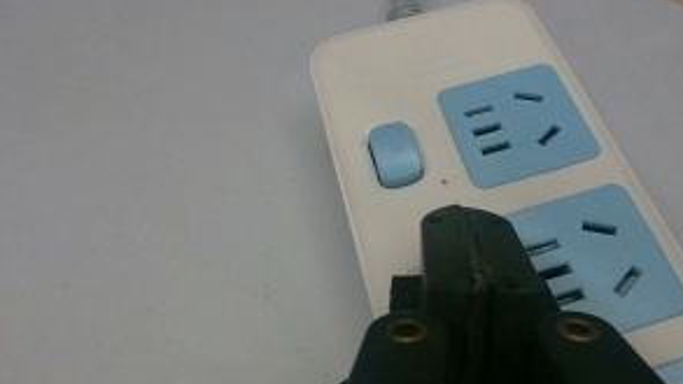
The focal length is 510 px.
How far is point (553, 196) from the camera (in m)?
0.121
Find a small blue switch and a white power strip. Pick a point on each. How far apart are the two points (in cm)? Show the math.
Small blue switch: at (397, 154), depth: about 12.7 cm
White power strip: at (390, 84), depth: about 14.1 cm
Difference across the image: about 2.2 cm
Depth difference = 14.1 - 12.7 = 1.4 cm
Straight-line distance = sqrt(difference across the image^2 + depth difference^2) = sqrt(2.2^2 + 1.4^2) = 2.6 cm
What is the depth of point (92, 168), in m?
0.172
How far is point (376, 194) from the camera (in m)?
0.125
